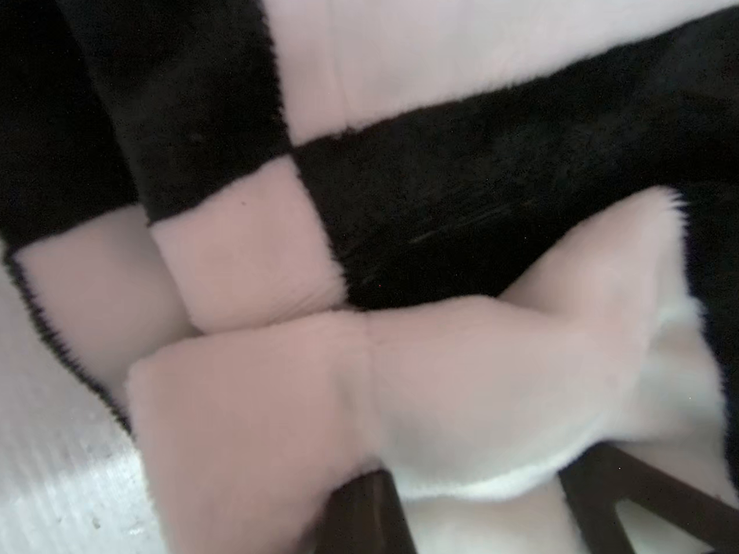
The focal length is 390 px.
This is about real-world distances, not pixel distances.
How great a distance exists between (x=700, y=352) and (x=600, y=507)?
49mm

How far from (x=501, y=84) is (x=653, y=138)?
0.06m

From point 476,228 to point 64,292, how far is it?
0.10 m

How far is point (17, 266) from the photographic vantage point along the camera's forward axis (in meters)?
0.08

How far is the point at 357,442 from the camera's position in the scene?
0.282 ft

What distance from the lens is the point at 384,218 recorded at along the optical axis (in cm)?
10.1

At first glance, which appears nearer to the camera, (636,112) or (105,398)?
(105,398)

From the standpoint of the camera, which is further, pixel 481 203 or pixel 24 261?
pixel 481 203

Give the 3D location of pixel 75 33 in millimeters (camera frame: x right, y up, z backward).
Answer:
(-60, 47, -78)

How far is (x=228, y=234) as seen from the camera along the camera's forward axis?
0.298ft

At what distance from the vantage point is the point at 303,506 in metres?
0.08

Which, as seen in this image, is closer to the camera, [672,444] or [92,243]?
[92,243]

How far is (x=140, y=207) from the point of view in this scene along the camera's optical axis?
89 mm

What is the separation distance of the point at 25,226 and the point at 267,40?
64 millimetres

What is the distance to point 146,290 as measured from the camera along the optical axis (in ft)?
0.30

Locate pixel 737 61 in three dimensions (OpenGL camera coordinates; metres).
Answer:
(0.118, 0.065, -0.126)

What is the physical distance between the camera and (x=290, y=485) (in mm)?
81

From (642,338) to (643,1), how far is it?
89 mm

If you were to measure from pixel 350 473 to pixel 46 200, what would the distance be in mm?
86

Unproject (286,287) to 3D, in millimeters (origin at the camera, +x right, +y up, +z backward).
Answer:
(-20, -2, -95)

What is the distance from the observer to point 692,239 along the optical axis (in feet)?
0.36
